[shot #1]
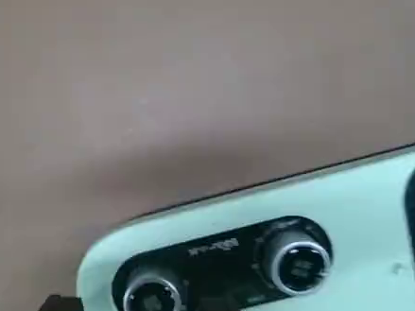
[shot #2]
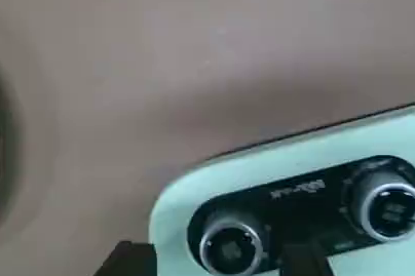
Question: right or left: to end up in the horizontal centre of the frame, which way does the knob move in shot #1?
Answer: left

